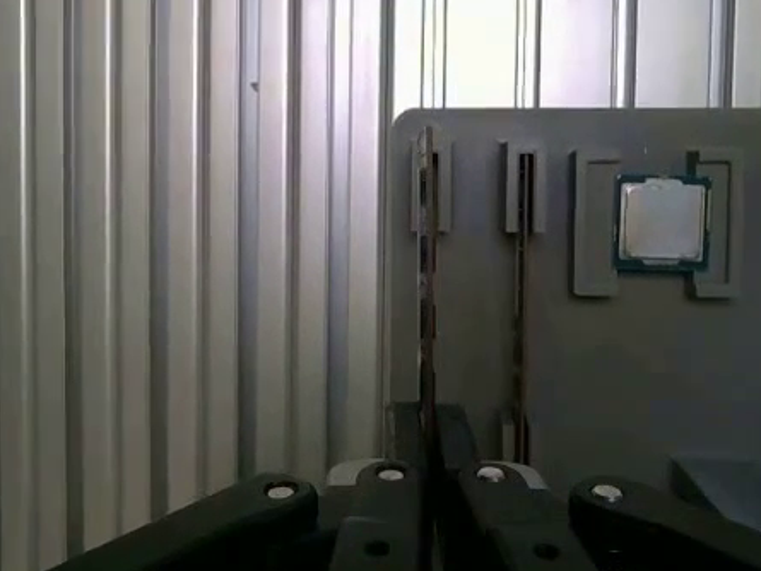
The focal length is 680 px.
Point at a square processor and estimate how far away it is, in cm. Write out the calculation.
Pixel: (662, 212)
Opposite edges: (661, 176), (661, 269)
Size in pixels = 269 - 176 = 93 px
True size ~ 3.6 cm
Distance from the camera = focal length * true size / size in pixels = 680 * 3.6 / 93 = 26.3 cm
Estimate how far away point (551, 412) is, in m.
0.279
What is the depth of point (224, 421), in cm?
29.6
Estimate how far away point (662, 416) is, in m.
0.275
